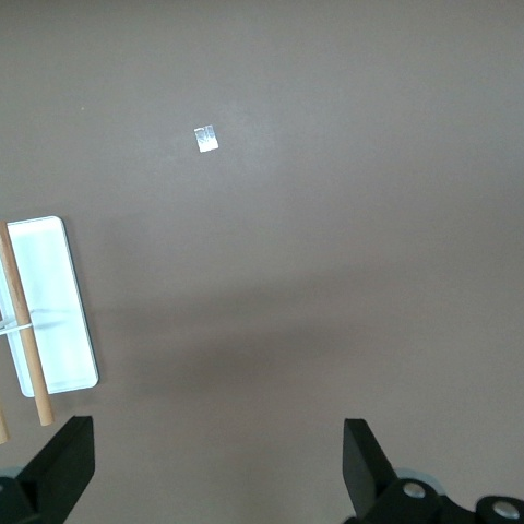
The end effector points straight at the small white scrap @ column 205, row 137 after shifting 4.4cm left and 19.6cm up.
The approach depth from the fingertips to the small white scrap @ column 205, row 137 is about 40.1cm.
